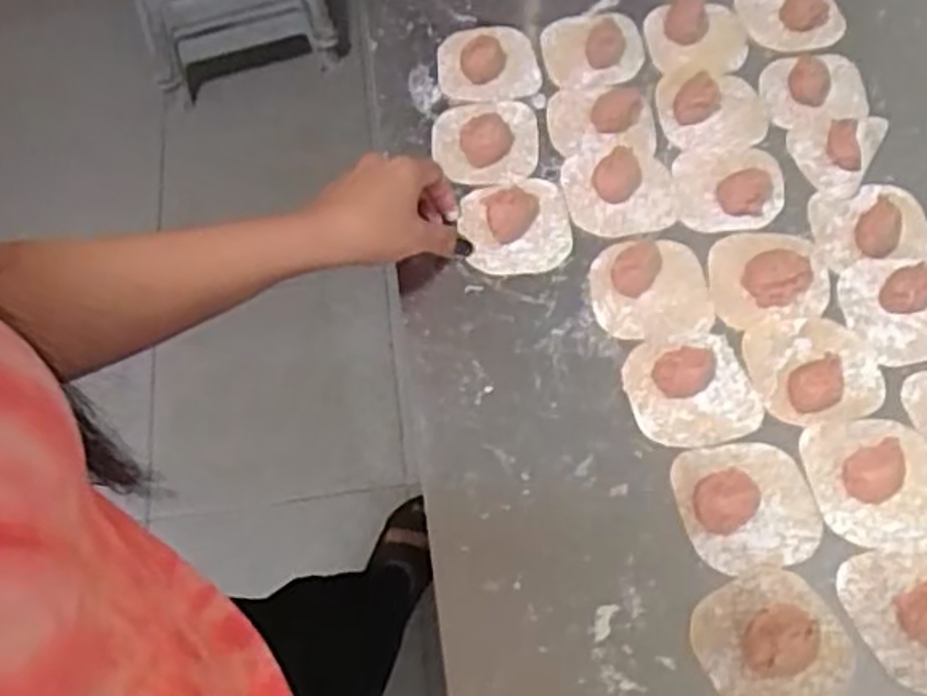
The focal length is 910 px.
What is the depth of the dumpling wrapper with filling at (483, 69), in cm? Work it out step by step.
Edge pixels: (436, 64), (538, 64)
Real span ≈ 7.9 cm
Apparent span = 538 - 436 = 102 px
Distance from the camera = focal length * real span / apparent span = 910 * 7.9 / 102 = 70.5 cm
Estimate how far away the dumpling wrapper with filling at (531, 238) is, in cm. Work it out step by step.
Edge pixels: (458, 227), (571, 227)
Real span ≈ 7.9 cm
Apparent span = 571 - 458 = 113 px
Distance from the camera = focal length * real span / apparent span = 910 * 7.9 / 113 = 63.6 cm
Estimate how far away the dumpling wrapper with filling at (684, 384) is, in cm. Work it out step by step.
Edge pixels: (623, 390), (756, 391)
Real span ≈ 8.2 cm
Apparent span = sqrt((756 - 623)^2 + (391 - 390)^2) = 133 px
Distance from the camera = focal length * real span / apparent span = 910 * 8.2 / 133 = 56.1 cm
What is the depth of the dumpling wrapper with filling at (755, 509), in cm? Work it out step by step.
Edge pixels: (678, 511), (819, 511)
Real span ≈ 8.2 cm
Apparent span = 819 - 678 = 141 px
Distance from the camera = focal length * real span / apparent span = 910 * 8.2 / 141 = 52.9 cm
